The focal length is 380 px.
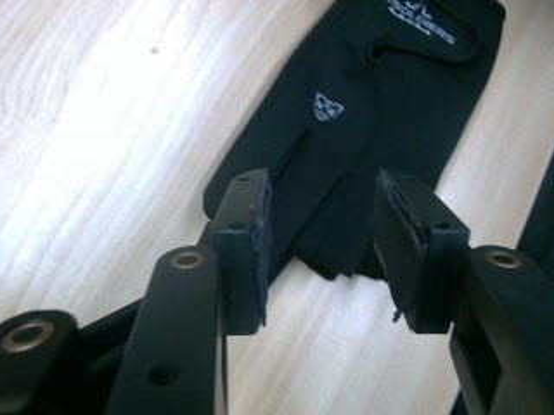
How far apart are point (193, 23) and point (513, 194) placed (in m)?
0.213

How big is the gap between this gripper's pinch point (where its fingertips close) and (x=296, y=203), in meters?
0.076

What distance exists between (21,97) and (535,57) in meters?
0.308

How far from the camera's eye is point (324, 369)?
7.34 inches

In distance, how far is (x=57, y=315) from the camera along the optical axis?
6.3 cm

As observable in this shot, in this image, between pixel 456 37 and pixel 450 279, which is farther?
pixel 456 37

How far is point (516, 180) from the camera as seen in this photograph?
221mm

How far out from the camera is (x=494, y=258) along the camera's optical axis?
7.3 centimetres

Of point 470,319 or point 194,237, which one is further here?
point 194,237

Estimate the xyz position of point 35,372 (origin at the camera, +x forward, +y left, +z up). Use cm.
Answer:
(5.2, 3.2, -2.2)

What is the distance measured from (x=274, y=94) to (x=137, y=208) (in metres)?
0.091

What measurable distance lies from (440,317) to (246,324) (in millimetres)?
44

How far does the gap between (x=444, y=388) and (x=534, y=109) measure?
18.2 cm

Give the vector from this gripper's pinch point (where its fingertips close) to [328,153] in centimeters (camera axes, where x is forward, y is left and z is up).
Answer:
(8.2, -1.0, 3.0)

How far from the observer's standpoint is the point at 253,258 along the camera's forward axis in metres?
0.082

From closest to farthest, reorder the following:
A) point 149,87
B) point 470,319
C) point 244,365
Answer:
point 470,319
point 244,365
point 149,87

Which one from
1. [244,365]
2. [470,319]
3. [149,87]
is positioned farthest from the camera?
[149,87]

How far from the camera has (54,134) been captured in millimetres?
191

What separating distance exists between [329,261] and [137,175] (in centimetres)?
10.6

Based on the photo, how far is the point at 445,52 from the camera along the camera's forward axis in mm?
200

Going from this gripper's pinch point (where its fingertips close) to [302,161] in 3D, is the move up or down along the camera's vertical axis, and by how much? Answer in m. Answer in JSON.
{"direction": "up", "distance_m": 0.025}

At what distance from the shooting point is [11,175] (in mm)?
185

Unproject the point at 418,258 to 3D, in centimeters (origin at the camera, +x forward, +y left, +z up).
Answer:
(8.0, -3.1, -1.1)

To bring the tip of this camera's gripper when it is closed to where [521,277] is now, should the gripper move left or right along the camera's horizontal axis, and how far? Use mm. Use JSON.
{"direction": "right", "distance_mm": 29}

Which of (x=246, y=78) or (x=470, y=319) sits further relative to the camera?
(x=246, y=78)

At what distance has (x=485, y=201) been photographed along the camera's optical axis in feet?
0.708

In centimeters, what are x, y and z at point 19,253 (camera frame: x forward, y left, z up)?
(17.9, 11.8, -2.1)
